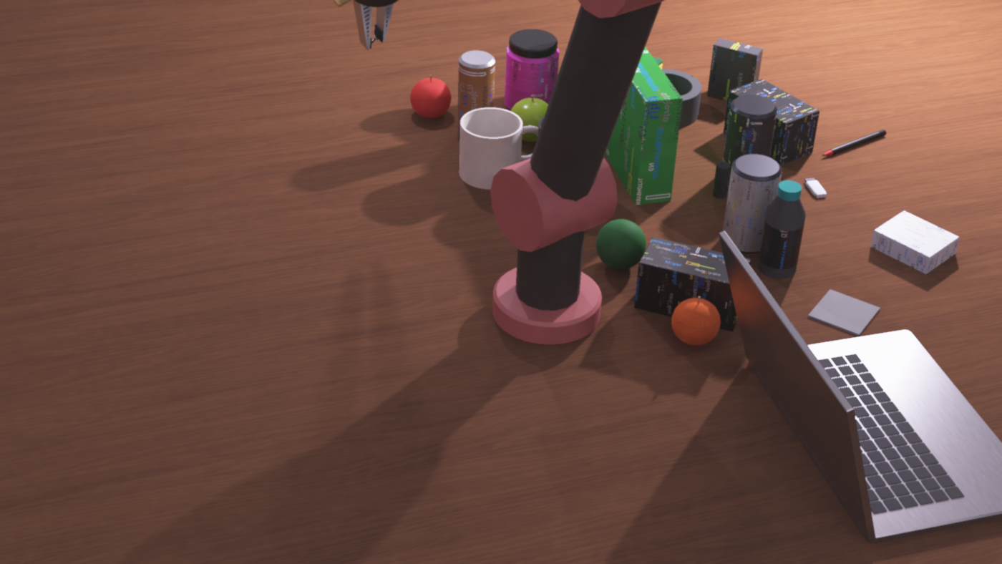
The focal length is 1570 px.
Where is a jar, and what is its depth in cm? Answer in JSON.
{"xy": [530, 66], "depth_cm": 236.8}
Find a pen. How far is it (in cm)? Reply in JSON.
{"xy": [855, 142], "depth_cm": 237.6}
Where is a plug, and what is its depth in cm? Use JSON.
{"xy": [815, 187], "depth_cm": 226.8}
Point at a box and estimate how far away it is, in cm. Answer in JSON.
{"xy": [683, 280], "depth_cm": 197.4}
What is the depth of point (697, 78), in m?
2.55
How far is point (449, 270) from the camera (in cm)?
208.0
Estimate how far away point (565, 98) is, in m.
1.75
